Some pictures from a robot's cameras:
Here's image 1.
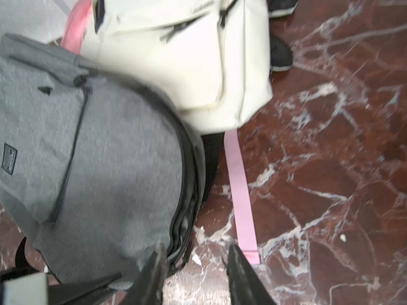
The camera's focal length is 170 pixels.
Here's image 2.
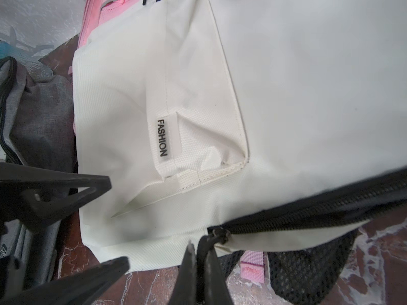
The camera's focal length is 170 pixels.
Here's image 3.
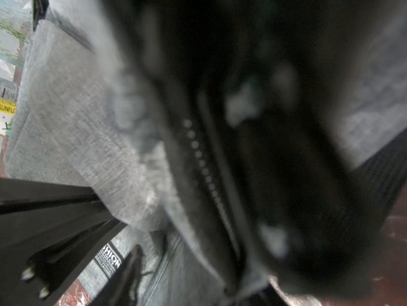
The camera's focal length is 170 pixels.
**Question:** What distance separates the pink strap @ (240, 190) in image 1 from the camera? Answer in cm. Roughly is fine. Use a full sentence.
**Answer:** The distance from the camera to the pink strap @ (240, 190) in image 1 is 27 centimeters.

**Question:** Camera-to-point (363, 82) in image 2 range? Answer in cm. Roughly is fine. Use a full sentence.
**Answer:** Point (363, 82) in image 2 lies at roughly 11 centimeters from the camera.

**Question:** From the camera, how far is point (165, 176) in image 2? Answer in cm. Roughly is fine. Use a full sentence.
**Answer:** As far as I can tell, point (165, 176) in image 2 is 14 centimeters from the camera.

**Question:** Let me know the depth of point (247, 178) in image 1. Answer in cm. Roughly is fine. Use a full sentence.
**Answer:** Point (247, 178) in image 1 is at a depth of 27 centimeters.

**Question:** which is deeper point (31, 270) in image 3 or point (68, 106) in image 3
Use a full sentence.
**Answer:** Of the two, point (31, 270) in image 3 and point (68, 106) in image 3, the farther is point (68, 106) in image 3.

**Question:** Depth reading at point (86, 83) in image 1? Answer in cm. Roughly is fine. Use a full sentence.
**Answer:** Point (86, 83) in image 1 has a depth from the camera of 24 centimeters.

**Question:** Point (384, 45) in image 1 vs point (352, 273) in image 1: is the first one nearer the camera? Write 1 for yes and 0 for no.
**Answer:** 0

